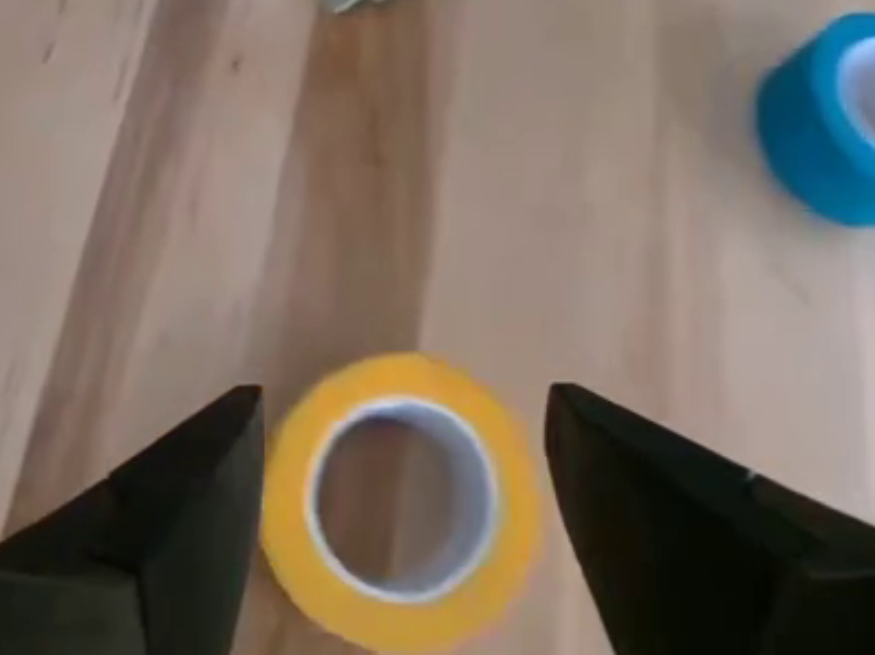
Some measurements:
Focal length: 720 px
right shift needed to reach the blue tape roll at pixel x=871, y=104? True or false? -> true
Would the blue tape roll at pixel x=871, y=104 remain out ahead of the end effector after it moves 200 mm forward? True or false? -> false
